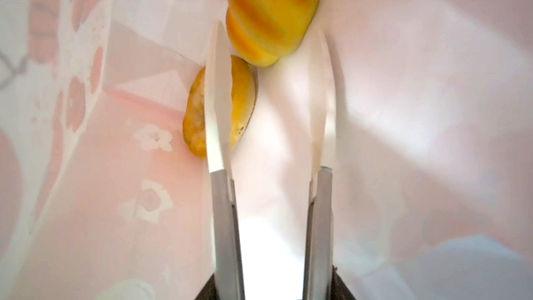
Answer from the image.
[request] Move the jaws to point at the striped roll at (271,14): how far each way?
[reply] left by 0 millimeters / up by 106 millimeters
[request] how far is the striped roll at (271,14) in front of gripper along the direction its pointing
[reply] 101 millimeters
